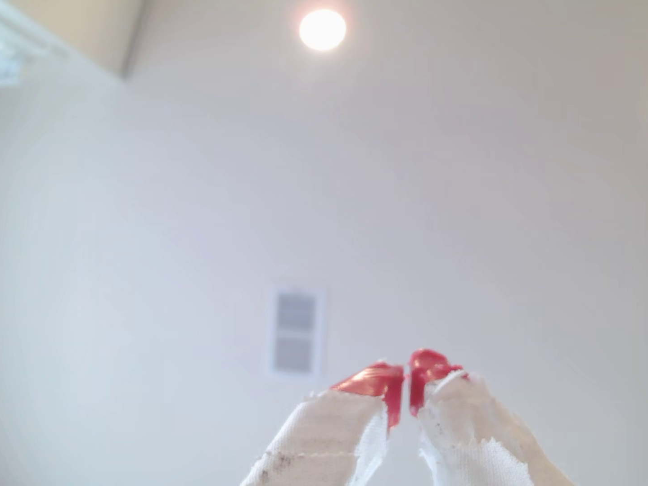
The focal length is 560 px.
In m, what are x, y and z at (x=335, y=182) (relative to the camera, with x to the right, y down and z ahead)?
(0.016, -0.092, 0.842)

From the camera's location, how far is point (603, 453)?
0.808m

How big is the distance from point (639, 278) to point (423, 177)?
409 mm

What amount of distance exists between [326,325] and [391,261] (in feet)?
0.459

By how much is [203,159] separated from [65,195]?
10.81 inches

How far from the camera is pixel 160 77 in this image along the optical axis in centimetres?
85.7

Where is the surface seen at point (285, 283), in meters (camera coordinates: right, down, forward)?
(-0.060, 0.063, 0.855)

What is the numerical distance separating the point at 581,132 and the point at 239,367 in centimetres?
67.4

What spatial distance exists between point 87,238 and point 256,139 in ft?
1.129

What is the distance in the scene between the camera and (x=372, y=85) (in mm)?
831

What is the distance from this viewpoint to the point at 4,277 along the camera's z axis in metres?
0.903

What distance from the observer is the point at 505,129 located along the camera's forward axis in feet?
2.672

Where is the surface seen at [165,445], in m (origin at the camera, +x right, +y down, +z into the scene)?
(-0.286, 0.357, 0.889)

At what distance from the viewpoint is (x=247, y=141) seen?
85.2 cm

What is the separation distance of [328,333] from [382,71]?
16.38 inches

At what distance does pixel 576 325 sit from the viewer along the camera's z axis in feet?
2.667

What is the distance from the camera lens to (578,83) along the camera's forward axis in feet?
2.618

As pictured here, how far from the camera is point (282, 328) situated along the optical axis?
859mm
